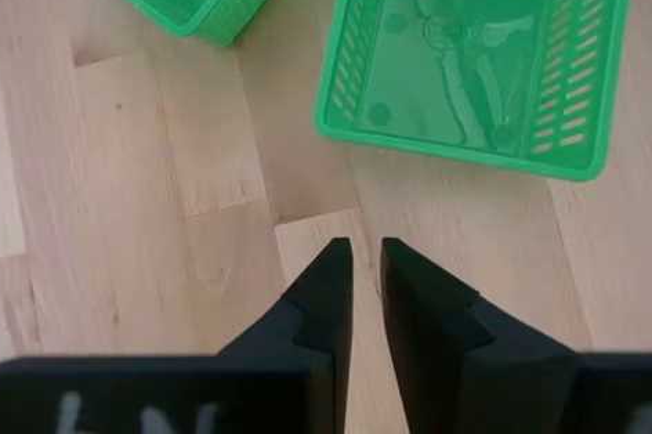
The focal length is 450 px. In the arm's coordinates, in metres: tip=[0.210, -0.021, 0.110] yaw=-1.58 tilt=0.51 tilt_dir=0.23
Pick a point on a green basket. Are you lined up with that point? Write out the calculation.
Green basket: pixel (477, 38)
Where the gripper would land: (383, 252)
Gap right in the picture ≈ 0.051 m
Gap up in the picture ≈ 0.110 m
Picture right, in the arm's axes = (cos(yaw), sin(yaw)) = (cos(-1.58), sin(-1.58)) = (-0.009, -1.000)
Picture up, in the arm's axes = (-sin(yaw), cos(yaw)) = (1.000, -0.009)
Move = gap right * picture right + gap up * picture up = 0.051 * (-0.009, -1.000) + 0.110 * (1.000, -0.009) = (0.110, -0.052) m
New position = tip + move = (0.210, -0.021) + (0.110, -0.052) = (0.320, -0.073) m
Length of the move = sqrt(0.110^2 + (-0.052)^2) = 0.122 m
Lined up (within 0.02 m)? 0.122 >= 0.02, so no
